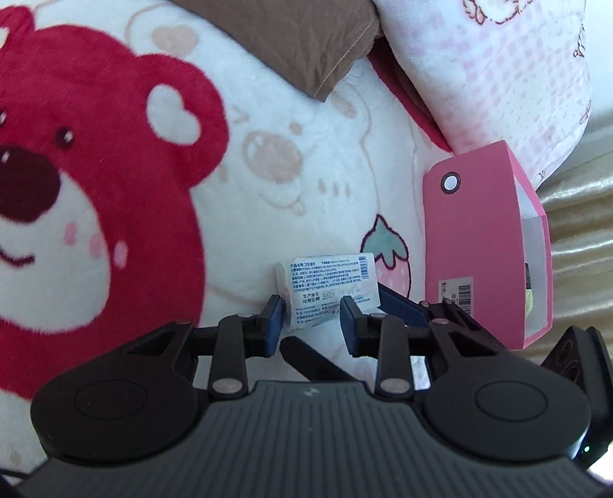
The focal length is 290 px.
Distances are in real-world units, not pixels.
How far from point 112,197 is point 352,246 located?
0.555 ft

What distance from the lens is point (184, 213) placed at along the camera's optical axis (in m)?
0.144

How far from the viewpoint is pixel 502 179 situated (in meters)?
0.226

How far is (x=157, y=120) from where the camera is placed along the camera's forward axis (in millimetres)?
138

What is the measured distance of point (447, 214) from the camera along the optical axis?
273 mm

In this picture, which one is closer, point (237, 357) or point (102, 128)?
point (237, 357)

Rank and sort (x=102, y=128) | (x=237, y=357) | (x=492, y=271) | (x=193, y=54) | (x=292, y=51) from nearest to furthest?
(x=237, y=357) → (x=102, y=128) → (x=193, y=54) → (x=292, y=51) → (x=492, y=271)

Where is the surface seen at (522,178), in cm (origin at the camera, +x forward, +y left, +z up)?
(28.5, -27.1, 7.3)

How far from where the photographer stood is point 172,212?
139 millimetres

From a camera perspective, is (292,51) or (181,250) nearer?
(181,250)

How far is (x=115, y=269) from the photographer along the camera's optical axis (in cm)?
11.5

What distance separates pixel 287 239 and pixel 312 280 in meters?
0.040

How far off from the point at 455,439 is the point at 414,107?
1.131ft

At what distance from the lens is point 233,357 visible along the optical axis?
7.3cm

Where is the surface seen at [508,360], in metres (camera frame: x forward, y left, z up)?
(0.060, -0.056, -0.035)

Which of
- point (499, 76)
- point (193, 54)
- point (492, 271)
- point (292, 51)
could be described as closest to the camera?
point (193, 54)

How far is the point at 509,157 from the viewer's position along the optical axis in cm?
22.1

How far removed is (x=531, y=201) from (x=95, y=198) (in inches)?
19.92

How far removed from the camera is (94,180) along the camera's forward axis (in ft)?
0.368

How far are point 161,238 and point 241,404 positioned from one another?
10.7 centimetres

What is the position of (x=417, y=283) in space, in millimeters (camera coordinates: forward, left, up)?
(265, -106, -47)

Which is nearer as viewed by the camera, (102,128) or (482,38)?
(102,128)

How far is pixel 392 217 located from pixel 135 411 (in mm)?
246
